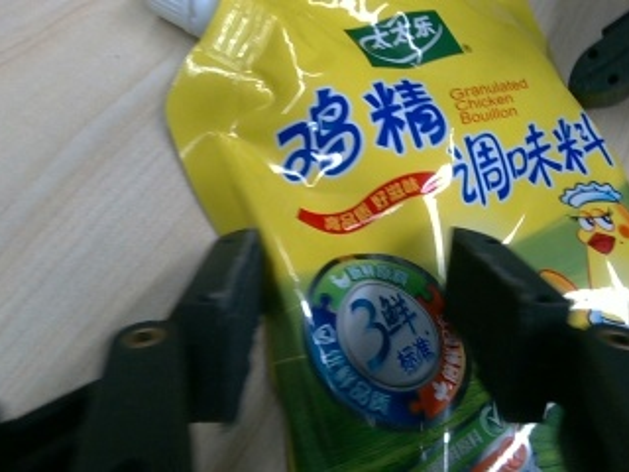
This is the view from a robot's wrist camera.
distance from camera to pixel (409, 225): 9.5 centimeters
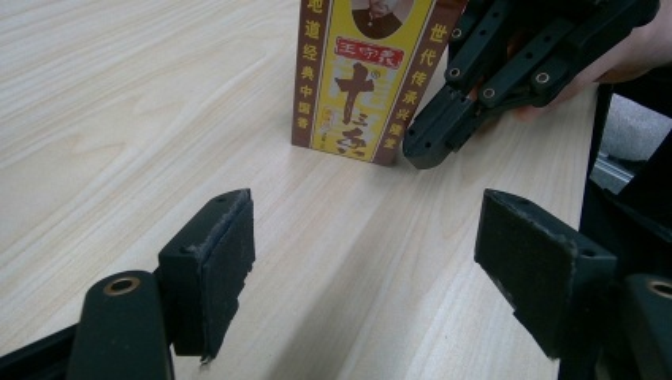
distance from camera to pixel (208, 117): 20.1 centimeters
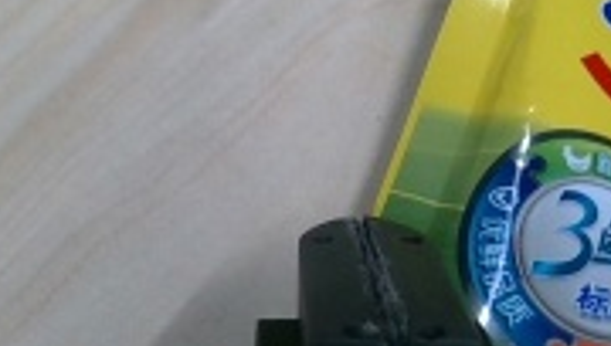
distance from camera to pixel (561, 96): 13.0 centimeters
